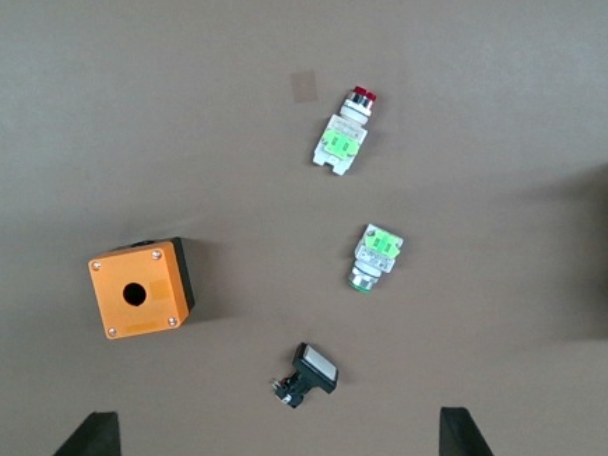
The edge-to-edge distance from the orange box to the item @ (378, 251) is 6.1 inches.
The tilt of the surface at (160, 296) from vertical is 89 deg.
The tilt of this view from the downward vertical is 10 deg.
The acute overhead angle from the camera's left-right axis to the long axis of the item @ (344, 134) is 64 deg.
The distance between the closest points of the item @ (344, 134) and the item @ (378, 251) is 2.2 inches.
